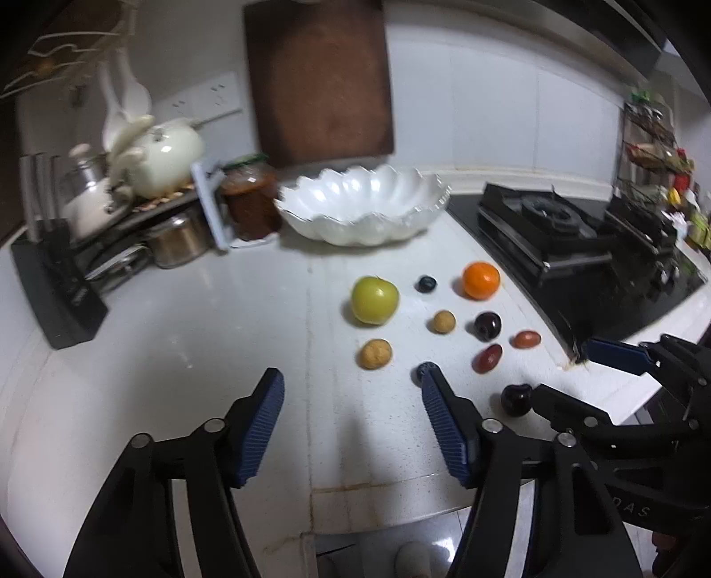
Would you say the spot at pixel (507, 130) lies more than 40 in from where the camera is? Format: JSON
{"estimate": false}

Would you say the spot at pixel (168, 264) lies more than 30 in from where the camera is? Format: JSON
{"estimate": false}

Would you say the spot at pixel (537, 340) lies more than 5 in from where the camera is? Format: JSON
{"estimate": true}

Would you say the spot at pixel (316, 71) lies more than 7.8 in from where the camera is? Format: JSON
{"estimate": true}

